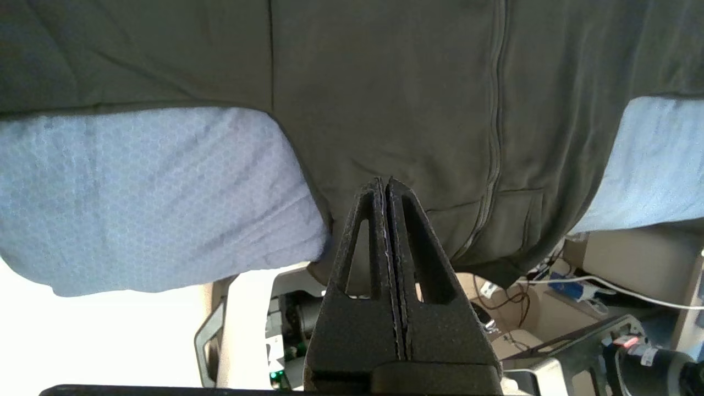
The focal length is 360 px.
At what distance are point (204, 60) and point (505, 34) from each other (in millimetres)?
343

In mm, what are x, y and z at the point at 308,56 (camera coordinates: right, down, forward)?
(-38, -133, 323)

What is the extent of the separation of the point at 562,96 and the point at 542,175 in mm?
109

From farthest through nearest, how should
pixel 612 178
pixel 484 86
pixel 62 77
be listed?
pixel 612 178 → pixel 484 86 → pixel 62 77

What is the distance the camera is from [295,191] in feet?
1.180

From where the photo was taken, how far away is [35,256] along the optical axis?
0.313 m

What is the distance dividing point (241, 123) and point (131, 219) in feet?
0.417

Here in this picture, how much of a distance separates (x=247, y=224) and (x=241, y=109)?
111 mm

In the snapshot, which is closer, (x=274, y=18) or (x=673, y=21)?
(x=274, y=18)

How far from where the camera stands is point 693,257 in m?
1.112

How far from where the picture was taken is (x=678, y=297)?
113.4cm

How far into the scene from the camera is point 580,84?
0.487 meters

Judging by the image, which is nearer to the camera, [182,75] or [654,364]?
[182,75]

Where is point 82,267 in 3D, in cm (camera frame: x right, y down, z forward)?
(-24.4, 5.9, 32.4)

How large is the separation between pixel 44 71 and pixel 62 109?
0.027 m

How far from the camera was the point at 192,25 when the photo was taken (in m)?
0.280

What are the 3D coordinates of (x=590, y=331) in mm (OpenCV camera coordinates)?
(382, 205, 559)

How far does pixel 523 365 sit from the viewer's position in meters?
0.507

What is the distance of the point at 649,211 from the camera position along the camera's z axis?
0.707 meters

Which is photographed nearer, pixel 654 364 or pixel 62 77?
pixel 62 77

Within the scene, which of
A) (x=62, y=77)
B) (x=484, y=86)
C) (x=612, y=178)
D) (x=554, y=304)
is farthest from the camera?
(x=554, y=304)

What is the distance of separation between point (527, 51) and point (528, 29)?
26mm

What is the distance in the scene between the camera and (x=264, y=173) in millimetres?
340
